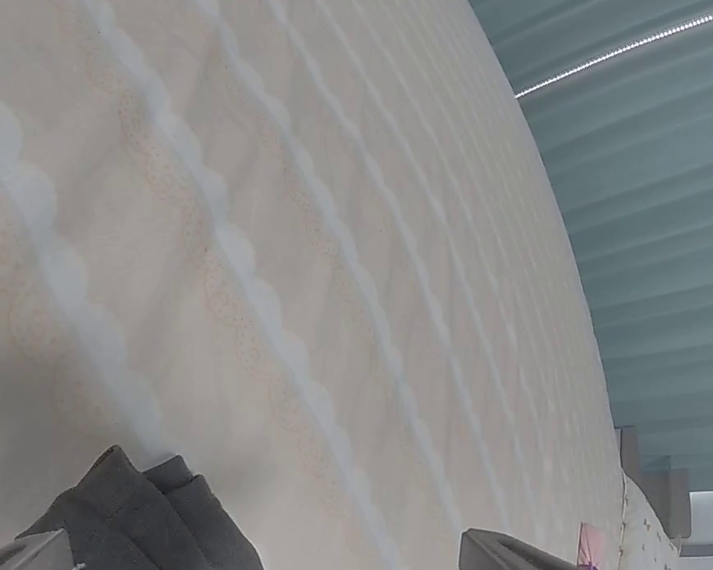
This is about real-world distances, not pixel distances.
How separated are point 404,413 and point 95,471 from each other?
201mm

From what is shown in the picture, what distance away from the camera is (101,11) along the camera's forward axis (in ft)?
0.54

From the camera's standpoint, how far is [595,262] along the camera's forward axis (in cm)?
142.0

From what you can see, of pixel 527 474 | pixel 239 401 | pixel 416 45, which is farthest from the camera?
pixel 416 45

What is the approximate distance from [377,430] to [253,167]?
166 mm

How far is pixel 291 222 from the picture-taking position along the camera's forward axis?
22.9 cm

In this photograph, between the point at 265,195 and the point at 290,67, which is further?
the point at 290,67

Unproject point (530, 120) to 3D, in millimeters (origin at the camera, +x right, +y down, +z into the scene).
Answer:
(578, -534, 1354)

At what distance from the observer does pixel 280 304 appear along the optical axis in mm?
207

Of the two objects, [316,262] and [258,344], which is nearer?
[258,344]

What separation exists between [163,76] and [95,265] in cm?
10.7

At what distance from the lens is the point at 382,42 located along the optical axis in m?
0.43

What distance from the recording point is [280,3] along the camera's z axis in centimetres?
29.4

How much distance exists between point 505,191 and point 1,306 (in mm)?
642

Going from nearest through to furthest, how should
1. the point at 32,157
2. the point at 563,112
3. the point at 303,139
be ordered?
the point at 32,157 → the point at 303,139 → the point at 563,112

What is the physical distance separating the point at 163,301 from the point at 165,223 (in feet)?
0.11

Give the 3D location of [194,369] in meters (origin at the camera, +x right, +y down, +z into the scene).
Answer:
(-0.065, 0.034, 0.160)

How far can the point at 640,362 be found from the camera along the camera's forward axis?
146.2 centimetres

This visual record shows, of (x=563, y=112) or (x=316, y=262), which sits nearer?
(x=316, y=262)

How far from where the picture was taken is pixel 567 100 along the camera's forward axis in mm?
1272

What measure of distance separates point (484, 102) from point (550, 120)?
771 mm

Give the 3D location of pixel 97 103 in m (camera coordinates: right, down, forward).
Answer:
(-0.104, -0.080, 0.151)

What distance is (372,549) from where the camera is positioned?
8.73 inches
